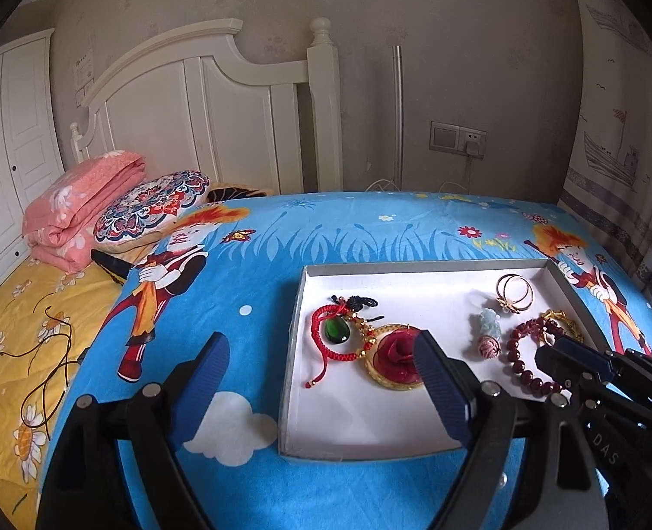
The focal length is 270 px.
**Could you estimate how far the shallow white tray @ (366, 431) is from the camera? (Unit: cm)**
15.3

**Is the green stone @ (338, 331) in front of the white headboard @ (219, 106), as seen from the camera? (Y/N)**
Y.

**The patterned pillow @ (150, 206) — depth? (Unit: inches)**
20.8

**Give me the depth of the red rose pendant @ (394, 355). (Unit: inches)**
7.1

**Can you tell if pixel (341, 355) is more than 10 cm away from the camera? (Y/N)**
Y.

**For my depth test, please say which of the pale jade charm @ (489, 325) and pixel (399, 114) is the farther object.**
pixel (399, 114)

